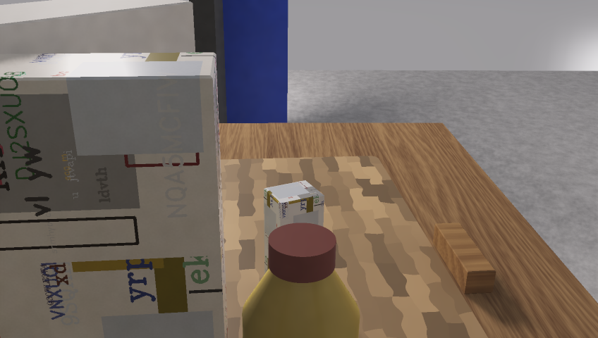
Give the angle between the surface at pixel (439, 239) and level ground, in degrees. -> 89
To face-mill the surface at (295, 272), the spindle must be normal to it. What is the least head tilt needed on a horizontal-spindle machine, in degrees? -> 0
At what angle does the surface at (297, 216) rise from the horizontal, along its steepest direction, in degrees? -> 90
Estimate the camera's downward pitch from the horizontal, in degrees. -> 23
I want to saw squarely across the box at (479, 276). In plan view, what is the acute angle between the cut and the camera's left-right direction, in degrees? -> 6
